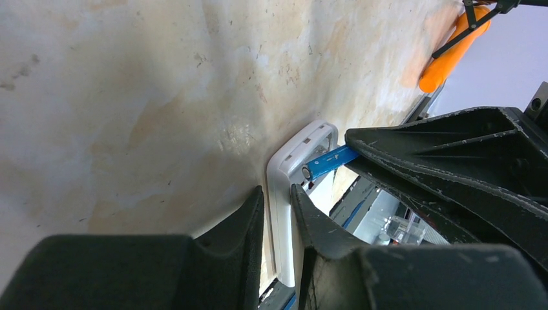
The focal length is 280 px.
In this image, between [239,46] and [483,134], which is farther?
[483,134]

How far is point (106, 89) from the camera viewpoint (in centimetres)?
6.9

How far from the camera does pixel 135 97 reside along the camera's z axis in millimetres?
76

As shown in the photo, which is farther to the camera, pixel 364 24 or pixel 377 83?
pixel 377 83

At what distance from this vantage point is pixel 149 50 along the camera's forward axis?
2.94 inches

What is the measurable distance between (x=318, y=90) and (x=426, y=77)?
31.4 cm

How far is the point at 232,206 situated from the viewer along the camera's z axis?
0.446 ft

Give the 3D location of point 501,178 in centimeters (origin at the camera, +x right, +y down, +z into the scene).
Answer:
(10.4, 1.1, 12.9)

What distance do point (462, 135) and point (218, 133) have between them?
13.4cm

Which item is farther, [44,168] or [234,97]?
[234,97]

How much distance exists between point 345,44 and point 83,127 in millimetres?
147

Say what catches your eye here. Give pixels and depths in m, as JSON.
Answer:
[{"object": "blue battery", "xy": [326, 161], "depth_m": 0.153}]

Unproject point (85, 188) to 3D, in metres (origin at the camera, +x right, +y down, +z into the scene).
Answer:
(-0.052, 0.009, 0.075)

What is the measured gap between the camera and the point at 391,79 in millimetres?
284

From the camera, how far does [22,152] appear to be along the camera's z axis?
6.1 cm

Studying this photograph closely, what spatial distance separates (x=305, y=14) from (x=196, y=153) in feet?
0.259

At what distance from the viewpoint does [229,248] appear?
71 mm

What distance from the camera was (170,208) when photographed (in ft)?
0.339
